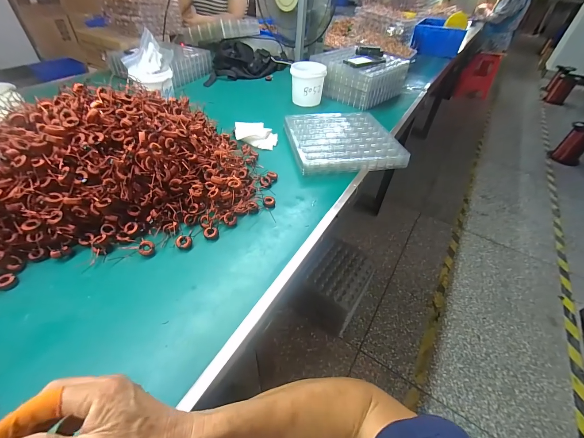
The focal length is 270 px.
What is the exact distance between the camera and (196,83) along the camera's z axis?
3.666 ft

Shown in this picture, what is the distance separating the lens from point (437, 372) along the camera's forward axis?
1031 millimetres

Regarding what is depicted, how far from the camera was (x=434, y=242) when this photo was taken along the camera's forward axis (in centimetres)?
151.0

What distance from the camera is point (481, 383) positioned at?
101.4cm

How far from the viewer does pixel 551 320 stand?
119.9 cm

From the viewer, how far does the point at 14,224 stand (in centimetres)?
44.4

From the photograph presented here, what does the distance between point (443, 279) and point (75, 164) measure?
1472 mm

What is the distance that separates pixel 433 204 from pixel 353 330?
3.521 ft

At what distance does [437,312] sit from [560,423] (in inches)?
19.11

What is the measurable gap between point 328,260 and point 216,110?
708 millimetres

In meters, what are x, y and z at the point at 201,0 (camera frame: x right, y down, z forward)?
(-0.603, -1.451, 1.791)

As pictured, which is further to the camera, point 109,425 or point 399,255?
point 399,255

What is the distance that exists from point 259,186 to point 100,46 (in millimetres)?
1462

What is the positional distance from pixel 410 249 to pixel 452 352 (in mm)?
532

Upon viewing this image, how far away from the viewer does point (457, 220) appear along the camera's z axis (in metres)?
1.64

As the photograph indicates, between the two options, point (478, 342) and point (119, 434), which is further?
point (478, 342)

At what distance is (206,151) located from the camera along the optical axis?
66.3cm

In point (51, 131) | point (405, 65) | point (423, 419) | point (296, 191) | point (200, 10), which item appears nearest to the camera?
point (423, 419)

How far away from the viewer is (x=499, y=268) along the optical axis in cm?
140.4

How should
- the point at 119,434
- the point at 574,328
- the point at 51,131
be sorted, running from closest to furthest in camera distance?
the point at 119,434, the point at 51,131, the point at 574,328

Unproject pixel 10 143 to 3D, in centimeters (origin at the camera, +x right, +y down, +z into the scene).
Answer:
(-47.2, -12.6, 45.2)

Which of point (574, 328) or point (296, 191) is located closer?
point (296, 191)

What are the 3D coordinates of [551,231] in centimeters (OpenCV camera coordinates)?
(152.0, 7.4, 158.1)
